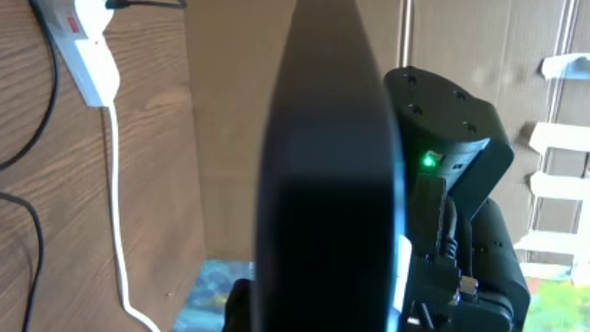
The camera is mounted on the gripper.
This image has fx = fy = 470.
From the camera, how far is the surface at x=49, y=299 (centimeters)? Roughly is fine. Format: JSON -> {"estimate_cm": 49}
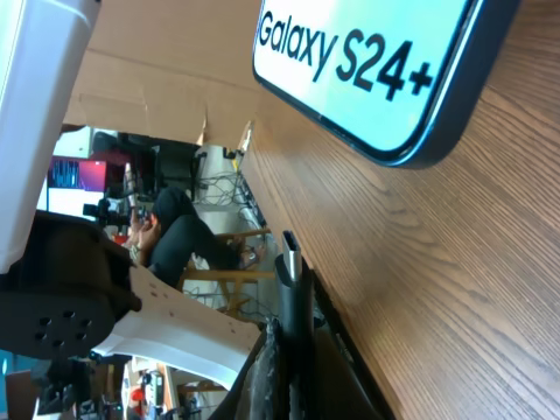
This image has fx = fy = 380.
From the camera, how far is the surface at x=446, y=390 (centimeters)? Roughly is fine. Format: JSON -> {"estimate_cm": 39}
